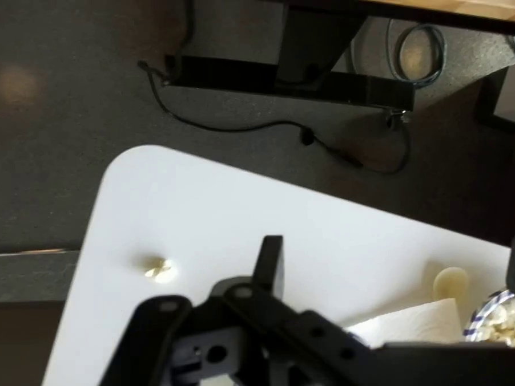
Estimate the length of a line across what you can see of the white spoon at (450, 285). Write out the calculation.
Actual size ≈ 3.6 cm
Edge pixels: (446, 299), (456, 267)
Apparent size = √((456 − 446)² + (299 − 267)²) = 34 px
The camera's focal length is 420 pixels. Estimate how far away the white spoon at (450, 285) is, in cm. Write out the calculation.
Depth = focal length × actual size ÷ apparent size = 420 × 3.6 ÷ 34 = 44.5 cm
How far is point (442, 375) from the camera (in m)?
0.09
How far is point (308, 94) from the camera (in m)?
1.00
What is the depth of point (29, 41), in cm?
107.1
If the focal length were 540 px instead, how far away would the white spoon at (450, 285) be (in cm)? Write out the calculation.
Depth = focal length × actual size ÷ apparent size = 540 × 3.6 ÷ 34 = 57.2 cm
